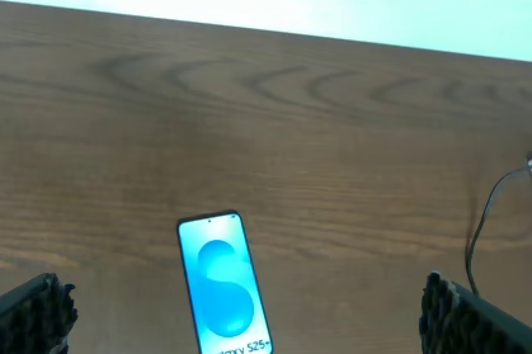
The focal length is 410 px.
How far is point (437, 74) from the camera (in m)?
0.69
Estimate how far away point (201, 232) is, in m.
0.46
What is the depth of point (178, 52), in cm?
57.7
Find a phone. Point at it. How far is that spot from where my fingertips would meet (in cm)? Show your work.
Where the fingertips would meet: at (247, 302), depth ≈ 9.5 cm
Phone: at (235, 344), depth ≈ 41.9 cm
Forward = object depth − fingertip depth = 41.9 − 9.5 = 32.4 cm
Right of the fingertips ≈ -1.5 cm
Down from the fingertips ≈ 15.8 cm
Straight-line distance = √(forward² + right² + down²) = √(32.4² + (-1.5)² + 15.8²) = 36.1 cm
